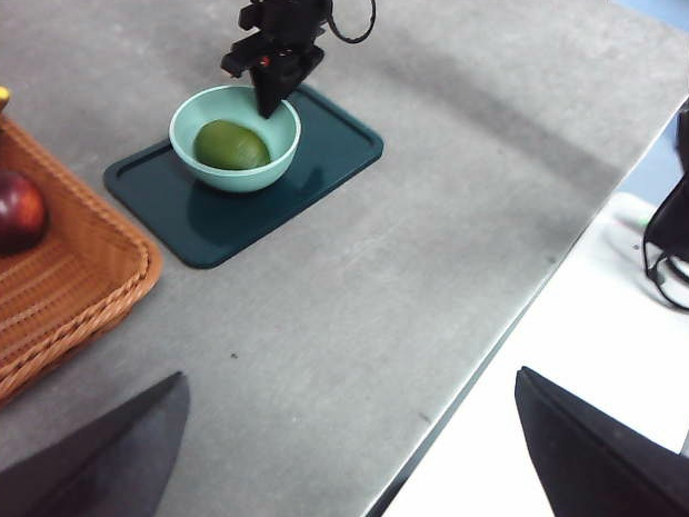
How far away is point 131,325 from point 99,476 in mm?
356

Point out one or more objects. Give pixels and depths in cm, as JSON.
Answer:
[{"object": "bowl", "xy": [236, 140], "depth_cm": 48.8}, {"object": "tray", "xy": [313, 161], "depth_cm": 55.2}, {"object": "basket", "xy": [57, 274], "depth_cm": 42.9}]

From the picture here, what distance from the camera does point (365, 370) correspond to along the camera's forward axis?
0.413 m

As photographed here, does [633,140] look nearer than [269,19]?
No

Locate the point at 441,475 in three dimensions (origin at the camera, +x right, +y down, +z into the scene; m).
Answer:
(0.072, 0.160, 0.372)

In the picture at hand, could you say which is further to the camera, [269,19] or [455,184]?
[455,184]

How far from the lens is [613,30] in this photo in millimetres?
817

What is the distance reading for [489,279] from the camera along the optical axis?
483 millimetres

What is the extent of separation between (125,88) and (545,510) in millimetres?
600

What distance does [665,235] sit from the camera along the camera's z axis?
513 millimetres

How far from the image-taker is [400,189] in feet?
1.786

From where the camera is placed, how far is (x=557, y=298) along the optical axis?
477mm

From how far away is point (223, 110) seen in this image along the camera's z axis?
1.719ft

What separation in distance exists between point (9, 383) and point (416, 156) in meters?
0.437

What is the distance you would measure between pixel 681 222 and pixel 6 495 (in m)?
0.572

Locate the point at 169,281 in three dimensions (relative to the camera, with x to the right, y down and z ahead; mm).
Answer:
(-153, 21, 446)

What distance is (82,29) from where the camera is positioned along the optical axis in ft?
2.166

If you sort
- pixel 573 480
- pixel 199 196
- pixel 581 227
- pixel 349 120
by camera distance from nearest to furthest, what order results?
pixel 573 480 → pixel 199 196 → pixel 581 227 → pixel 349 120
